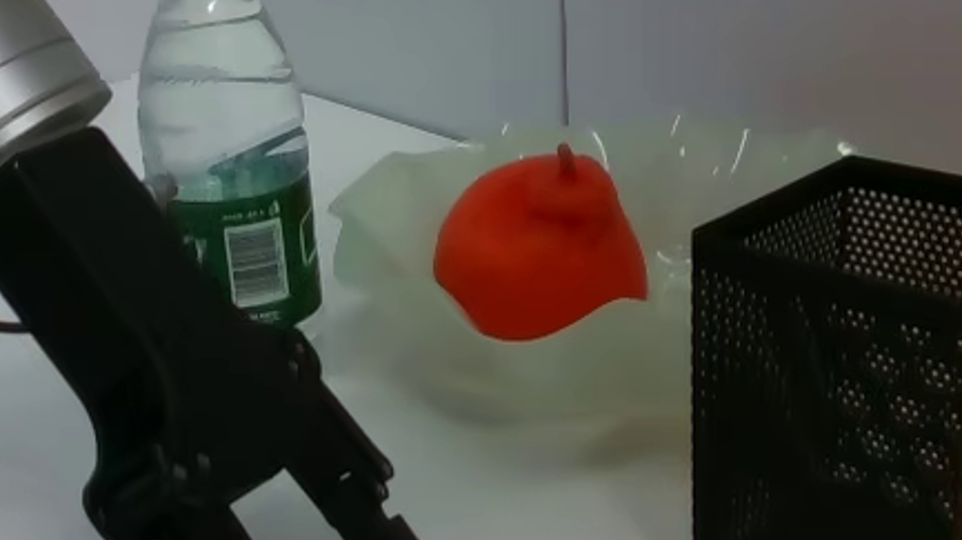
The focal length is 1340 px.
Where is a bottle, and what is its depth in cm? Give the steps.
Pixel: (225, 150)
Edge pixels: (138, 124), (304, 109)
Size in the image = √((304 − 138)² + (124 − 109)²) = 167 px
Actual size ≈ 5.9 cm
Depth = focal length × actual size ÷ size in the image = 1340 × 5.9 ÷ 167 = 47.3 cm
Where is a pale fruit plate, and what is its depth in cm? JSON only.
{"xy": [676, 172], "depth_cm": 58.8}
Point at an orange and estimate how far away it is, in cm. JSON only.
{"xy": [538, 247], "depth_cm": 50.0}
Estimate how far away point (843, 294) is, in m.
0.306
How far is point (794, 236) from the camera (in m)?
0.361
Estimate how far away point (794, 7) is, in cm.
56.2
